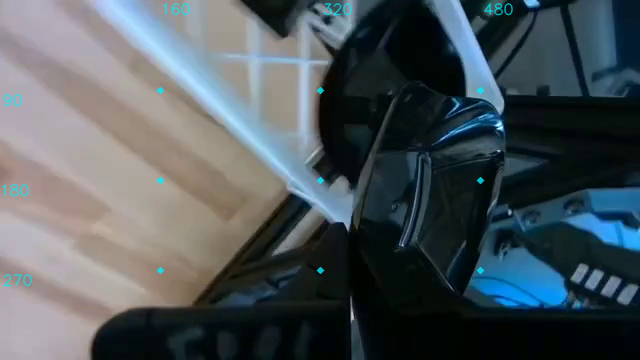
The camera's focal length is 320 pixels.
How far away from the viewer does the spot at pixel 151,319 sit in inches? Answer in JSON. {"result_in": 1.4}
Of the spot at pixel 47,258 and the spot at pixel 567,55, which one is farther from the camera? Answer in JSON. {"result": "spot at pixel 567,55"}
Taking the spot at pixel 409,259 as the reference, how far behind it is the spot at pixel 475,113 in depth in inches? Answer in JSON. {"result_in": 1.8}
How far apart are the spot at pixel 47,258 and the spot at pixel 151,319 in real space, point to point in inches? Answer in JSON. {"result_in": 11.2}
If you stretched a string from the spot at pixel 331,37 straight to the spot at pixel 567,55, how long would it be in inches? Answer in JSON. {"result_in": 86.6}
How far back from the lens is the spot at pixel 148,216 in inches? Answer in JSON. {"result_in": 10.7}
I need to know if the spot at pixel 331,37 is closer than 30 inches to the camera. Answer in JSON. {"result": true}
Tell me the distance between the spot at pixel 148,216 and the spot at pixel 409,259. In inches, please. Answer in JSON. {"result_in": 9.9}
